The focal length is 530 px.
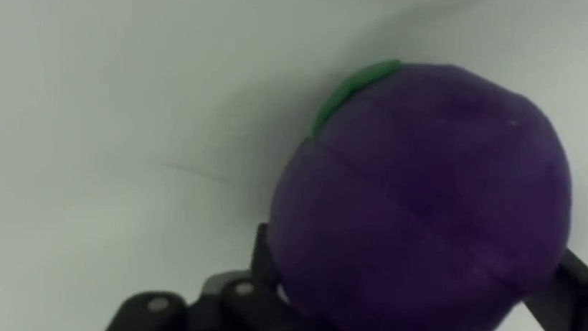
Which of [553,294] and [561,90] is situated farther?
[561,90]

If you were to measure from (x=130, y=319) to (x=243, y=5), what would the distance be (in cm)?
10.7

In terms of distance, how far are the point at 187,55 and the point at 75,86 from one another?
4.1 cm

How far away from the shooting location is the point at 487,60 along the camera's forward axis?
16.8 cm

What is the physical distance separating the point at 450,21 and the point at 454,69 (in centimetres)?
2.9

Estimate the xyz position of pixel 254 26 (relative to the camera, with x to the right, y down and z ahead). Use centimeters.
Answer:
(-1.3, -4.5, 17.3)

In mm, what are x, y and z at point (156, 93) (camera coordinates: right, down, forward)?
(-46, -24, 179)

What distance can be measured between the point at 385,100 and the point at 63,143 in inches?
4.53

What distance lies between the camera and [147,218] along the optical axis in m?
0.18

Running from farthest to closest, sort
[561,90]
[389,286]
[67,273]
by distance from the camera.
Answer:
[67,273] > [561,90] > [389,286]

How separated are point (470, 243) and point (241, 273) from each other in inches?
2.09

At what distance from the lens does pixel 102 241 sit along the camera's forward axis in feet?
0.62

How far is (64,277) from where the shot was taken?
0.627ft

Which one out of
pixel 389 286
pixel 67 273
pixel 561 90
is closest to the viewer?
pixel 389 286

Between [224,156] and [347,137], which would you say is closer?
[347,137]

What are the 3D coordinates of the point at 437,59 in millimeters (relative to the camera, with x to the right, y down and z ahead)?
(46, -34, 169)

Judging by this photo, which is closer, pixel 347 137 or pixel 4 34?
pixel 347 137

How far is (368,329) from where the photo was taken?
11.8 centimetres

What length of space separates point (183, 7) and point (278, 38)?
0.03 m

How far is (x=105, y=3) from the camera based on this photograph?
0.18m

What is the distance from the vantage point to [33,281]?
7.58 inches

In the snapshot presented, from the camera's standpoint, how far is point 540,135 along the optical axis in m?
0.12

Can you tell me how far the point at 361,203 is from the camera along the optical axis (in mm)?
125
